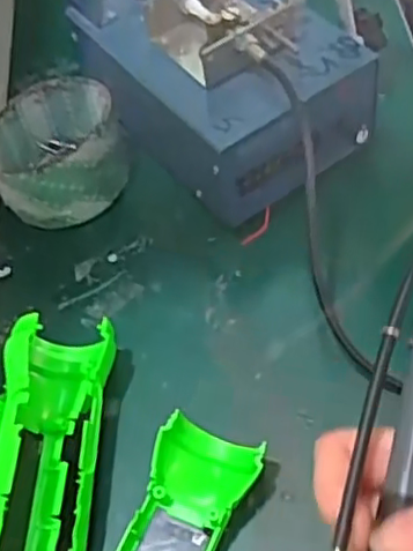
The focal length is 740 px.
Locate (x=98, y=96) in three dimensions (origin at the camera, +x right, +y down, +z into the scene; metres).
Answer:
(-0.068, -0.112, 0.494)

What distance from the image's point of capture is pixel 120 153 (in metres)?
0.479

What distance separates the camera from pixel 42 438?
35.6cm

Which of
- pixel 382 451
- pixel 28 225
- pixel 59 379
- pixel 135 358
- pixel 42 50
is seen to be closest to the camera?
pixel 382 451

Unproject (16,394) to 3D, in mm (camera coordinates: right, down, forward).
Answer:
(-85, 54, 332)

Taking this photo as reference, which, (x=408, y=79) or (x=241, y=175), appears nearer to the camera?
(x=241, y=175)

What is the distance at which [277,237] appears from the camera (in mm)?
460

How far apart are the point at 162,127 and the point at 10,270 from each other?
12.8 cm

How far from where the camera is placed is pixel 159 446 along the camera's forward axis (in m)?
0.357

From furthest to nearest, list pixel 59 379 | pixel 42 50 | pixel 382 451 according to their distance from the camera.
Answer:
pixel 42 50
pixel 59 379
pixel 382 451

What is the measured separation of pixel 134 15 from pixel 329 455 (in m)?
0.328

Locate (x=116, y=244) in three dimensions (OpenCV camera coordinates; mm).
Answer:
(-57, -19, 476)

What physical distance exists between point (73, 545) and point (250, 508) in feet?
0.284

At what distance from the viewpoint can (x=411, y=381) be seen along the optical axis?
0.277 m

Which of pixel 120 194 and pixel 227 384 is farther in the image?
pixel 120 194

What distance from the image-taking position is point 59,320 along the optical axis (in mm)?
446

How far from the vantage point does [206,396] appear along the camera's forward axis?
398 mm

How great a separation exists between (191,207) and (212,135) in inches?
2.62

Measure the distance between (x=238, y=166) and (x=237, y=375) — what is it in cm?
11.8

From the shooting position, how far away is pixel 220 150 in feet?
1.357

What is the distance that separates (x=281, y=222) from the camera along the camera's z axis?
0.462m

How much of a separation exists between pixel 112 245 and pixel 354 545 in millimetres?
277

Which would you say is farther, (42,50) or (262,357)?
(42,50)
